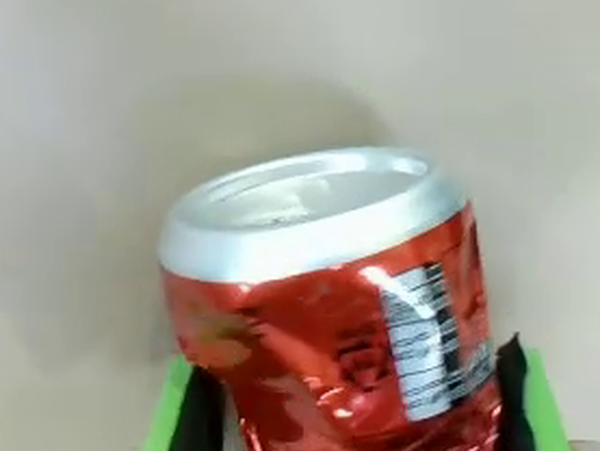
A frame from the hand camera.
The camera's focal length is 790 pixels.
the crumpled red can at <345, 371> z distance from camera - 11.7 cm
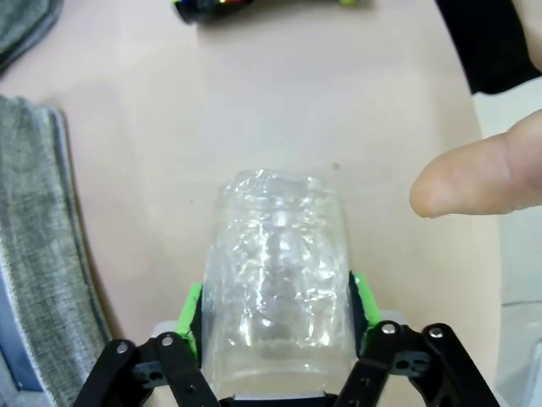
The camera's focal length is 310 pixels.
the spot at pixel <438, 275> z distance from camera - 16.0 cm
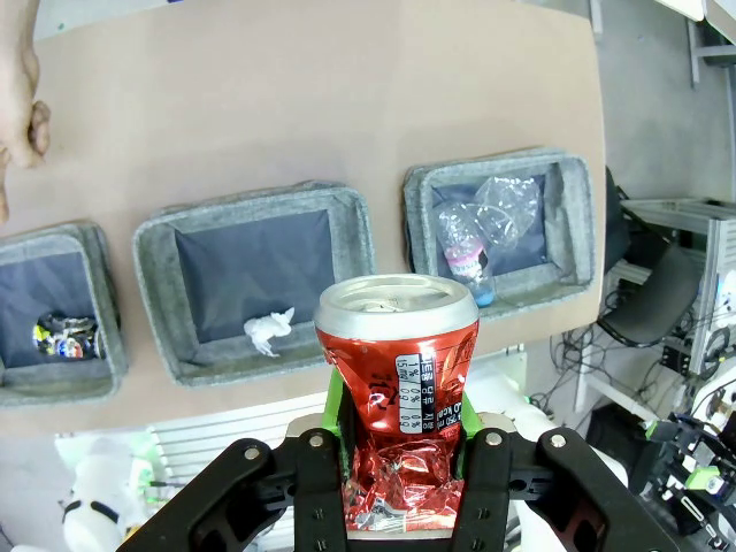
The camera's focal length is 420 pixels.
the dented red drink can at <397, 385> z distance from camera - 10.8 cm
